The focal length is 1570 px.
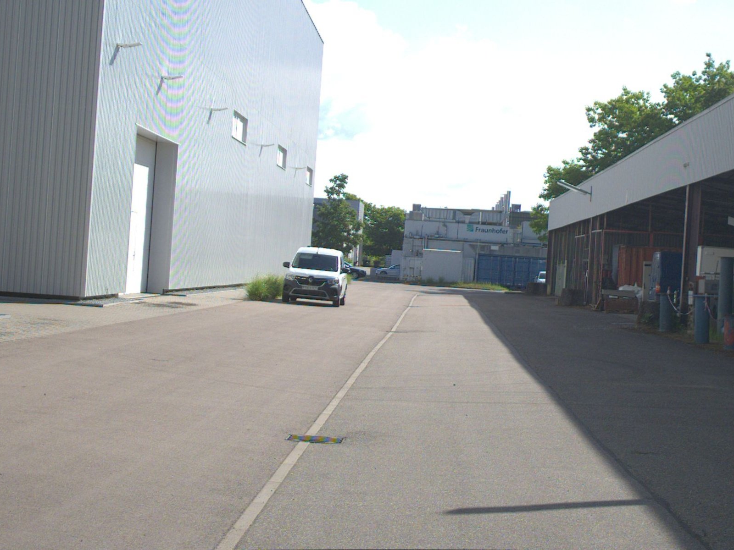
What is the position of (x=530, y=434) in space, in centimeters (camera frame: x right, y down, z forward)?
(150, 146, 1442)

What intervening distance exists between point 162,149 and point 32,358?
26747mm

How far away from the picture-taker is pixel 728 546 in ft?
28.4

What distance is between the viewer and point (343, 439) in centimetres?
1405

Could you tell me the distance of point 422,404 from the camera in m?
17.5

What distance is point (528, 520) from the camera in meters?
9.47

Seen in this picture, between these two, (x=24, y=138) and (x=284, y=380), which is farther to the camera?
(x=24, y=138)

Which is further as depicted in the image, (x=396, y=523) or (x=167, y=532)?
(x=396, y=523)

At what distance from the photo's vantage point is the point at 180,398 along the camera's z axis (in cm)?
1602

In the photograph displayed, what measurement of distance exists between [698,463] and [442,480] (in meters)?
2.43

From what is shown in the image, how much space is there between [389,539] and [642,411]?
8.86 m

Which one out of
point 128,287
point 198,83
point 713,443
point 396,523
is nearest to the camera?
point 396,523

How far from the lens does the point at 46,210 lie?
35209 mm

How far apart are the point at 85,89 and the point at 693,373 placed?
54.1 ft

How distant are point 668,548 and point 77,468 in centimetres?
420

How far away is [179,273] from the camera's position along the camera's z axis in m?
46.1

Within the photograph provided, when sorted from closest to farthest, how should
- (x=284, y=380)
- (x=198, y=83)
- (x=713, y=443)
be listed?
(x=713, y=443), (x=284, y=380), (x=198, y=83)

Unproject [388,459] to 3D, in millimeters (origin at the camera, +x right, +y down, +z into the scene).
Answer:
(174, 1459, 12507)

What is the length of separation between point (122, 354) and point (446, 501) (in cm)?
1145

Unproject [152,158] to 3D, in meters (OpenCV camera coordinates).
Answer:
(-5.94, -3.22, 43.68)

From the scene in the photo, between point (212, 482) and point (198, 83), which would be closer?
point (212, 482)

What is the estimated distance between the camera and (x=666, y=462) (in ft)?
41.2

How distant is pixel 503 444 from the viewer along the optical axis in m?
13.6
